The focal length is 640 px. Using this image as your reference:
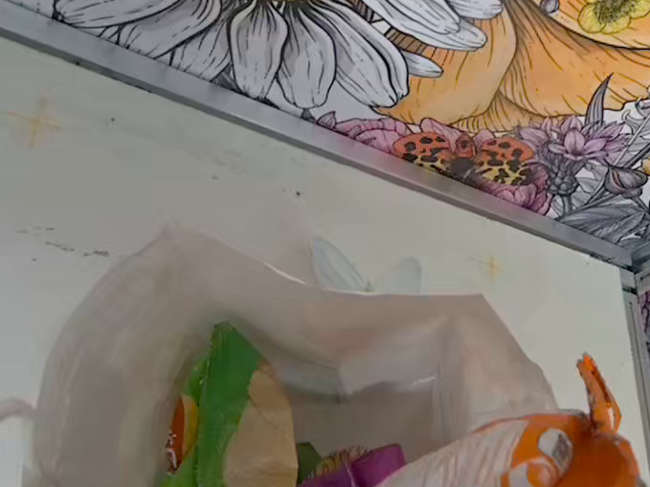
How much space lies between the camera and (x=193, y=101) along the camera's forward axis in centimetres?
56.6

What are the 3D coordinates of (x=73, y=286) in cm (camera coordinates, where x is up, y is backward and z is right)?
(-2.3, -46.2, -14.2)

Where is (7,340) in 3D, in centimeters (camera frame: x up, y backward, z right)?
(-4.9, -43.7, -16.5)

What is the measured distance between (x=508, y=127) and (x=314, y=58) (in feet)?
0.606

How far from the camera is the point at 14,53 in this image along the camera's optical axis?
50.3 centimetres

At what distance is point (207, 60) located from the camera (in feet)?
1.842

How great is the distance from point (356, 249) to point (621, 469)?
46.7 cm

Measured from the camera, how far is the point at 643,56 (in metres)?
0.486

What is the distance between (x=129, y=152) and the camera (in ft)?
1.672

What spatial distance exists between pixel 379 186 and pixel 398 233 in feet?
0.147

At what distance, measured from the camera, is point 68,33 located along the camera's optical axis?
1.777ft

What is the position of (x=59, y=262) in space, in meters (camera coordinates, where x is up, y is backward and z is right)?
(-0.009, -0.465, -0.150)

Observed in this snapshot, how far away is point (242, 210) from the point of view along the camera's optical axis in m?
0.530

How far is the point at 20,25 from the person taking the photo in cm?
52.5

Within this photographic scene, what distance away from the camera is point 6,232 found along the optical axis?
0.459 metres
